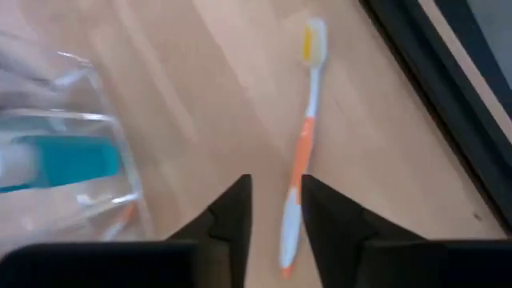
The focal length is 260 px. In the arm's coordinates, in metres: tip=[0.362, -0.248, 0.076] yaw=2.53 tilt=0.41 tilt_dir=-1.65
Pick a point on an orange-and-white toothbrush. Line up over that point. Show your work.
Orange-and-white toothbrush: at (302, 152)
Spot straight below the gripper: (294, 166)
Gap right in the picture ≈ 0.007 m
Gap up in the picture ≈ 0.011 m
Picture right, in the arm's axes = (cos(yaw), sin(yaw)) = (cos(2.53), sin(2.53)) = (-0.819, 0.574)
Picture up, in the arm's axes = (-sin(yaw), cos(yaw)) = (-0.574, -0.819)
Move = gap right × picture right + gap up × picture up = 0.007 × (-0.819, 0.574) + 0.011 × (-0.574, -0.819) = (-0.012, -0.005) m
Goal = tip + move = (0.362, -0.248) + (-0.012, -0.005) = (0.350, -0.253) m
Distance to move = √((-0.012)² + (-0.005)²) = 0.013 m
Lined up before moving (within 0.02 m)? 0.013 < 0.02, so yes
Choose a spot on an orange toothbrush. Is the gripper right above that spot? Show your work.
Orange toothbrush: at (290, 239)
Spot straight below the gripper: (294, 166)
Gap right in the picture ≈ -0.003 m
Gap up in the picture ≈ -0.056 m
Picture right, in the arm's axes = (cos(yaw), sin(yaw)) = (cos(2.53), sin(2.53)) = (-0.819, 0.574)
Picture up, in the arm's axes = (-sin(yaw), cos(yaw)) = (-0.574, -0.819)
Move = gap right × picture right + gap up × picture up = -0.003 × (-0.819, 0.574) + (-0.056) × (-0.574, -0.819) = (0.035, 0.044) m
Goal = tip + move = (0.362, -0.248) + (0.035, 0.044) = (0.397, -0.204) m
Distance to move = √(0.035² + 0.044²) = 0.056 m
Lined up (within 0.02 m)? 0.056 ≥ 0.02, so no
